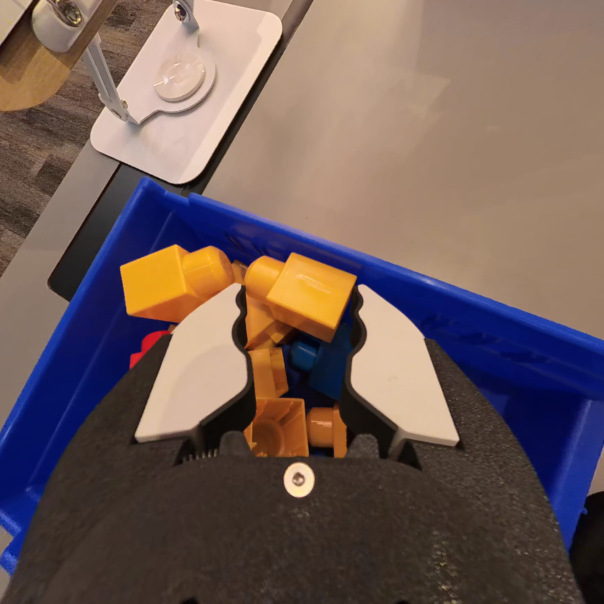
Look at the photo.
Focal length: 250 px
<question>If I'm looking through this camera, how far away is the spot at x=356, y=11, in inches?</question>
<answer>10.7 inches</answer>
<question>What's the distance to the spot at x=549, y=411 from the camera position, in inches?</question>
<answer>6.1 inches</answer>
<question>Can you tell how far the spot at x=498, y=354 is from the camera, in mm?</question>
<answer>146 millimeters</answer>
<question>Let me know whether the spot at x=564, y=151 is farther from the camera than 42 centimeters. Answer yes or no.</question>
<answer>no</answer>
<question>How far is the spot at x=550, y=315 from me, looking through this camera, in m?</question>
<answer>0.193 meters</answer>
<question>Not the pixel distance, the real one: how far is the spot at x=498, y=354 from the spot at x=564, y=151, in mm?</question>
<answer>199 millimeters</answer>
